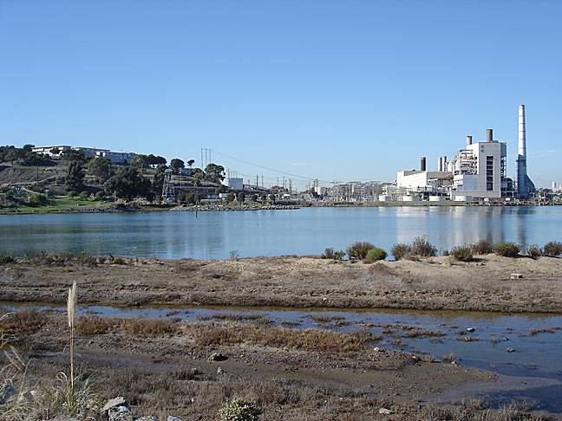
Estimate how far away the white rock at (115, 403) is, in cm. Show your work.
Edge pixels: (101, 409), (124, 398)
True size: about 35.5 cm
Apparent size = sqrt((124 - 101)^2 + (409 - 398)^2) = 25 px
Focal length: about 530 px
Depth = focal length * true size / apparent size = 530 * 35.5 / 25 = 752.6 cm
